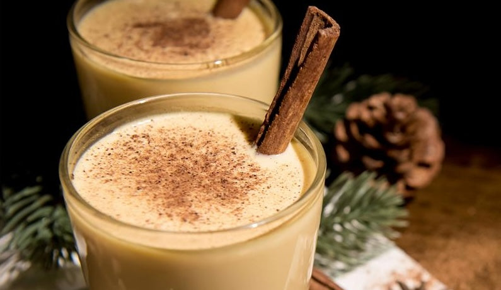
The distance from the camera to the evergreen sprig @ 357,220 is 45 cm.
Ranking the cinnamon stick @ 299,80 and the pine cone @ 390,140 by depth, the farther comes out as the pine cone.
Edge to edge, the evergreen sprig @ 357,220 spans 4 cm.
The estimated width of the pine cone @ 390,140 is 5 cm.
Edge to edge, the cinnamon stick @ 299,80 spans 1 cm.
